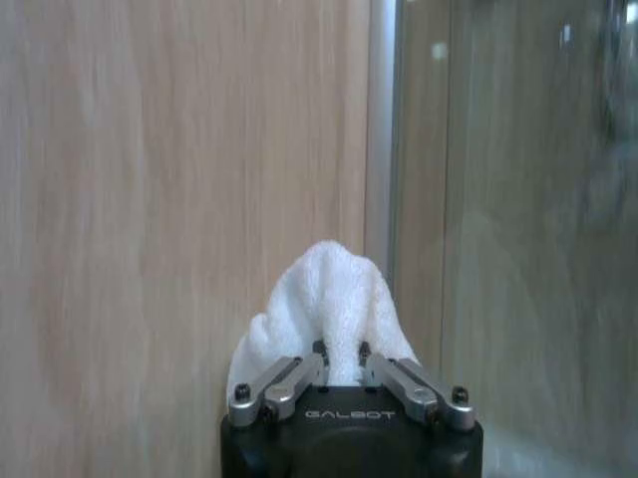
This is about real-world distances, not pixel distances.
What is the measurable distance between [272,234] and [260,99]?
0.276 ft

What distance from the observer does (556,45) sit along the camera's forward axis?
35.7cm

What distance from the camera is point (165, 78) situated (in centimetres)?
19.5

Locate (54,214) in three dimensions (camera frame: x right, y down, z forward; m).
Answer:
(-0.132, -0.011, 0.156)

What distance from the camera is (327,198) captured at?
35.2cm

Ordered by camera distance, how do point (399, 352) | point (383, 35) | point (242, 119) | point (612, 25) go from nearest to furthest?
point (399, 352), point (242, 119), point (612, 25), point (383, 35)

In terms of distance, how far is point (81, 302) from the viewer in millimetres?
167

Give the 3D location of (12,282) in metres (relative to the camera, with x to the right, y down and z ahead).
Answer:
(-0.143, 0.012, 0.146)

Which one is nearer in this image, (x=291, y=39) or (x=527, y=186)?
(x=291, y=39)

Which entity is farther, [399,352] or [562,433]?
[562,433]

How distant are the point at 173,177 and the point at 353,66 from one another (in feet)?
0.814

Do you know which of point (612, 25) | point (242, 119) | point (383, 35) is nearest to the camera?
point (242, 119)

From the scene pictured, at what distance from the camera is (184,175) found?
0.686 feet

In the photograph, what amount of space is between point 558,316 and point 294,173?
318 millimetres

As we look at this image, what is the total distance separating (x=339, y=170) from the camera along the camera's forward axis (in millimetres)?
367

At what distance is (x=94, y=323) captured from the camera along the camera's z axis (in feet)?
0.565

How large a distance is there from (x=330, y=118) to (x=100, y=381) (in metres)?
0.262

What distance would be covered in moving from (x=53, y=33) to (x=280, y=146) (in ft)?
0.515

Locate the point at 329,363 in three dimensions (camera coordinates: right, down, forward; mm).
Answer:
(1, 47, 171)

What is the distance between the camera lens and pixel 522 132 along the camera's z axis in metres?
0.377

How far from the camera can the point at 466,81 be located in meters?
0.404

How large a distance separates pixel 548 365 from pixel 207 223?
0.388m
